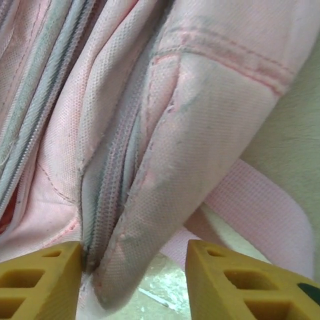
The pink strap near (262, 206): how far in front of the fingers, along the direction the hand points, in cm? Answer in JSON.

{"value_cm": 2}

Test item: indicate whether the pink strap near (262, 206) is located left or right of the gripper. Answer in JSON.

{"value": "right"}

